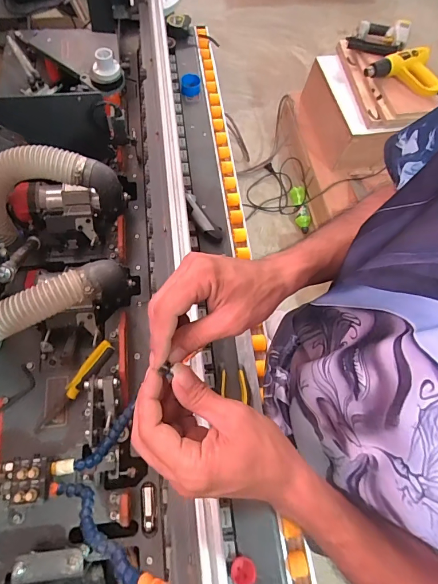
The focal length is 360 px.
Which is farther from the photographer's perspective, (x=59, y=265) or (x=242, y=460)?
(x=59, y=265)

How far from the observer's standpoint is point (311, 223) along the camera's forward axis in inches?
62.33

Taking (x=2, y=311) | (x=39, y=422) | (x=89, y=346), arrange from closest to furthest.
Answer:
(x=2, y=311) < (x=39, y=422) < (x=89, y=346)

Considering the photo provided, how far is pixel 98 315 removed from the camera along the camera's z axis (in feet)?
2.099

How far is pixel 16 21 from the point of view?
0.910 m

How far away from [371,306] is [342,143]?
4.639ft

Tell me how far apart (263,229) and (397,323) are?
4.322ft

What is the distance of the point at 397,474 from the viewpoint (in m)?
0.259

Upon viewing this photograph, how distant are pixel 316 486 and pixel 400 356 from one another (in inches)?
4.94

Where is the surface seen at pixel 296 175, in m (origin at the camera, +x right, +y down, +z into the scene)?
(0.344, -0.549, 1.630)

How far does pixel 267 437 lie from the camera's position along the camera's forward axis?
30.3 cm

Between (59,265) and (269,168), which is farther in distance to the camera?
(269,168)

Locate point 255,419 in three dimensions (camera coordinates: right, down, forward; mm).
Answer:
(26, 97, 304)

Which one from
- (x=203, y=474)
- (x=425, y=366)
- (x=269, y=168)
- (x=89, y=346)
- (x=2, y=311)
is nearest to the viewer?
(x=425, y=366)

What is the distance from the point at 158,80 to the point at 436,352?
2.344 feet

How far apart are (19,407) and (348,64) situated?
1612 millimetres

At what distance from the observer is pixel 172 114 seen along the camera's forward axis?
2.235ft

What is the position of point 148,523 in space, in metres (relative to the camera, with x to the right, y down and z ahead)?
(-0.106, 0.324, 0.560)

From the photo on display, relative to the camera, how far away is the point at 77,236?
0.653 metres

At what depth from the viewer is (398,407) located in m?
0.260

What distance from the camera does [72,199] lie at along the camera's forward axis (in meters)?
0.637

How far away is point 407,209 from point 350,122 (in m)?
1.399

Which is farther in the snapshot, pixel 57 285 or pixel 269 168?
pixel 269 168
